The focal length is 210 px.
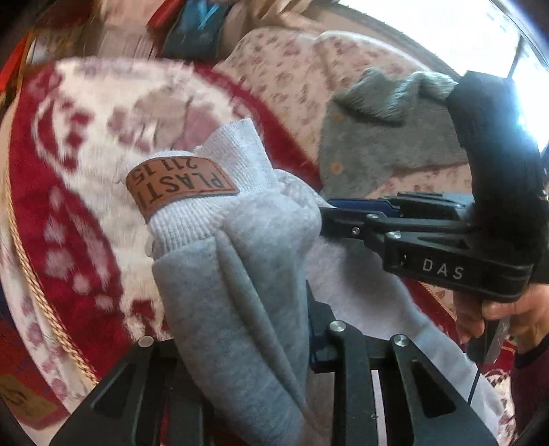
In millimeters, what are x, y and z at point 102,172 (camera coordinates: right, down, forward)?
(-161, -55, 145)

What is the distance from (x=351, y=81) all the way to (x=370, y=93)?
0.091 metres

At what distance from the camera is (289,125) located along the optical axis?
0.440 m

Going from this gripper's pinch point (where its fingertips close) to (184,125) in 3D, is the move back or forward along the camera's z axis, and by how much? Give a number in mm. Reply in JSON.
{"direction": "forward", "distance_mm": 101}

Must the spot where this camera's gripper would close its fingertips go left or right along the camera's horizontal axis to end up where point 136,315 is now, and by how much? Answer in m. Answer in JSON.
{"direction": "left", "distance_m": 0.111}

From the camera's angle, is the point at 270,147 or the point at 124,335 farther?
the point at 270,147

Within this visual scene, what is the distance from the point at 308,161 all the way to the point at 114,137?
36.7 centimetres

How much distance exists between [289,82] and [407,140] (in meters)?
0.323

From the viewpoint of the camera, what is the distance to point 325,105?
42.8 centimetres

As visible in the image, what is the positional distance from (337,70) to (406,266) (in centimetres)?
55.7

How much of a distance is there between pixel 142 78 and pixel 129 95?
0.077 metres

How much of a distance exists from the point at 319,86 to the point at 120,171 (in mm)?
487

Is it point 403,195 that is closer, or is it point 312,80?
point 403,195

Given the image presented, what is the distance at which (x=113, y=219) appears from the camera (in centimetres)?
15.9

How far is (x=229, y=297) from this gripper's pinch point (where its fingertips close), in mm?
77

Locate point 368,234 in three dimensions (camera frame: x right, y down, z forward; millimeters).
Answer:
(53, 2, 108)

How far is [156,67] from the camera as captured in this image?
27.2 cm

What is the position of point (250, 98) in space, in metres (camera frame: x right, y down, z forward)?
(-0.050, -0.292, 0.398)

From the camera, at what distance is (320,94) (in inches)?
16.96

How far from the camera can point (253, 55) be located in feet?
1.494

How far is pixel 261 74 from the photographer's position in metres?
0.459

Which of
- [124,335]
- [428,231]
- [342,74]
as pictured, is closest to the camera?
[428,231]

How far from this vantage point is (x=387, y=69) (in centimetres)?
36.4

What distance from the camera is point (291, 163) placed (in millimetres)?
420

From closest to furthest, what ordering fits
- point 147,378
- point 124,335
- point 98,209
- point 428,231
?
point 147,378 < point 428,231 < point 124,335 < point 98,209

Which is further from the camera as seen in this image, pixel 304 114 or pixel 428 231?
pixel 304 114

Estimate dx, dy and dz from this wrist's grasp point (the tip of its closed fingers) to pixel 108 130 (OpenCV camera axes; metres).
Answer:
(-0.170, -0.139, 0.019)
